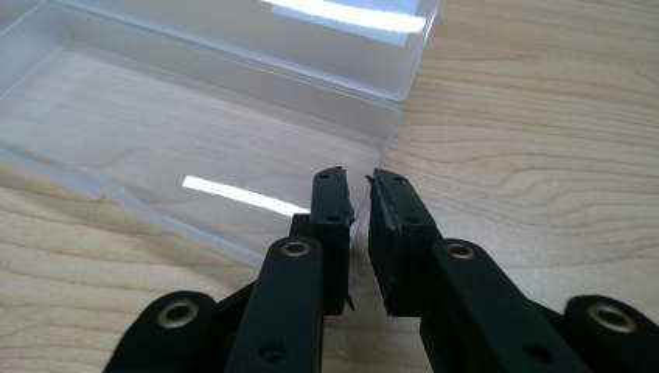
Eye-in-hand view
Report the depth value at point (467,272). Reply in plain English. The distance from the camera to point (467,272) is 6.3 cm.
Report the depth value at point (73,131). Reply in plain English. The distance from the camera to point (73,131) is 14.2 cm.
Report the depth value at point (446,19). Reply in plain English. The distance from the camera to point (446,19) is 17.9 cm.
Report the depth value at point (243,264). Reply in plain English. The distance from the camera to point (243,264) is 11.3 cm.
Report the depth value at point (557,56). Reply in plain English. The distance from the camera to point (557,56) is 16.6 cm.
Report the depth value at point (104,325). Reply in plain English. The distance from the camera to point (104,325) is 10.6 cm.
